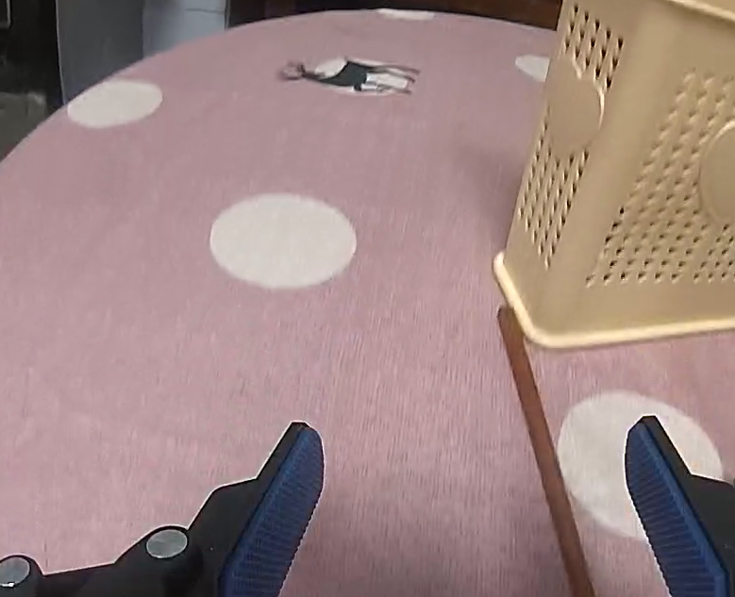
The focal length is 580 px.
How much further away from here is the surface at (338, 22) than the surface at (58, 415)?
32.1 cm.

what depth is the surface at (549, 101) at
Depth: 20.8 cm.

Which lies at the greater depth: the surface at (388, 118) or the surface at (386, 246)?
The surface at (388, 118), it's more distant.

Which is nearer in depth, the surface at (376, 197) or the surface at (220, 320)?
the surface at (220, 320)

